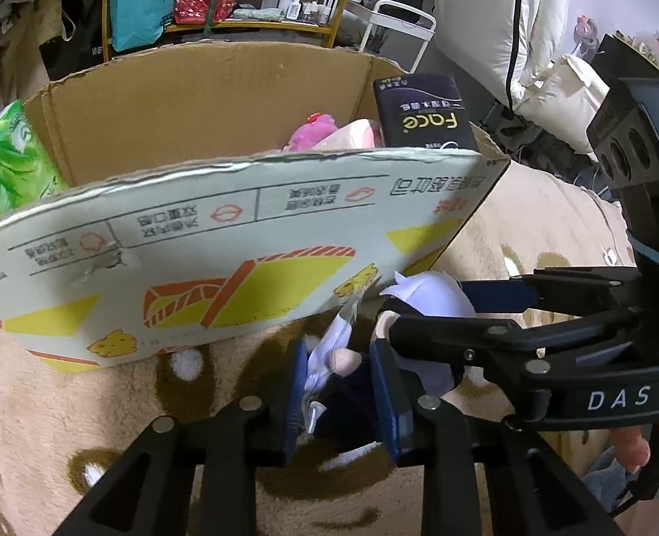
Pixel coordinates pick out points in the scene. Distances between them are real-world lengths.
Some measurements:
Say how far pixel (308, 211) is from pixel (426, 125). 8.0 cm
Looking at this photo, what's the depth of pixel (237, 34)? 62.0 cm
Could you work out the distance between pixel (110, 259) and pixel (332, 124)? 18.1 cm
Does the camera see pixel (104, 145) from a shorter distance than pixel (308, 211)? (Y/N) N
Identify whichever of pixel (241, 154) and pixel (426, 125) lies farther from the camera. Pixel (241, 154)
